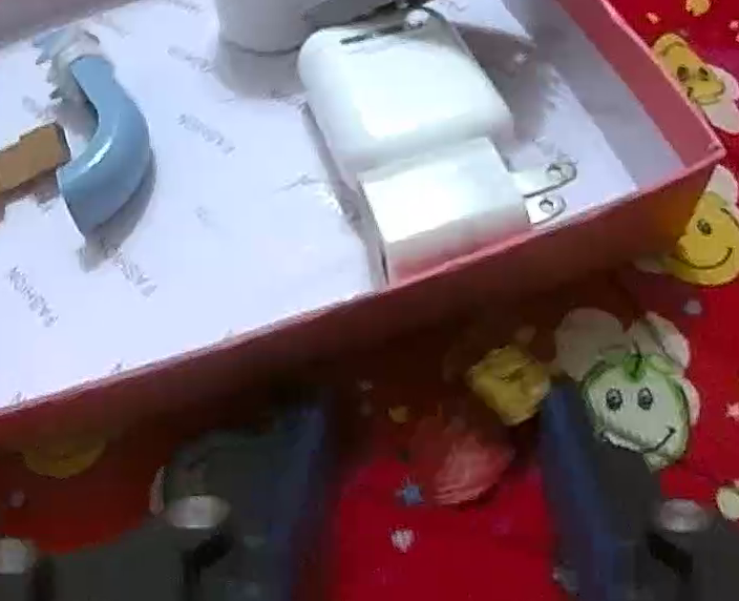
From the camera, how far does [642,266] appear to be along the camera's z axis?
0.141m

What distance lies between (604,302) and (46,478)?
0.425ft

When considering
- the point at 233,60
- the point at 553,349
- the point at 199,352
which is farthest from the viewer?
the point at 233,60

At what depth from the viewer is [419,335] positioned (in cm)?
13.5

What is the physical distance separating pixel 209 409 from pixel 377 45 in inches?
3.68

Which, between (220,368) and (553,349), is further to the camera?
(553,349)

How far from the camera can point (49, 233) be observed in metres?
0.155

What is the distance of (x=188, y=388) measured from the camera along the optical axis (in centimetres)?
11.5

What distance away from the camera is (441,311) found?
12.0 cm

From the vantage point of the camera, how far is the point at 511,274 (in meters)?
0.117

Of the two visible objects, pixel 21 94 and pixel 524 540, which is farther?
pixel 21 94

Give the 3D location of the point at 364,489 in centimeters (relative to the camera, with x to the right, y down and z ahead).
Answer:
(-0.1, 3.7, 12.2)

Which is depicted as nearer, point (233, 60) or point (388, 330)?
point (388, 330)

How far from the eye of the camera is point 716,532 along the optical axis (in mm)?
72

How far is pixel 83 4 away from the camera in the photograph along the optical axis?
20.5 cm

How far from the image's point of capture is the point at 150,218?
0.155 metres

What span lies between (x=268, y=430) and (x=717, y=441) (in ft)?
0.301

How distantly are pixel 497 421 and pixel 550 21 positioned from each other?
11.5 cm

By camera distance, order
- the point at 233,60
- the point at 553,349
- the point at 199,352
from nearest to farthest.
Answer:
the point at 199,352 < the point at 553,349 < the point at 233,60

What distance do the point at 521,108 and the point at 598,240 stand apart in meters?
0.061

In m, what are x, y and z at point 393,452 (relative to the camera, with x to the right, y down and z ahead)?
(0.004, 0.030, 0.125)

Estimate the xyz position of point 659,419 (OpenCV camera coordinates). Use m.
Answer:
(0.060, 0.026, 0.123)

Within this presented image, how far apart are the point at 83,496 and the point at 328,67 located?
113 mm
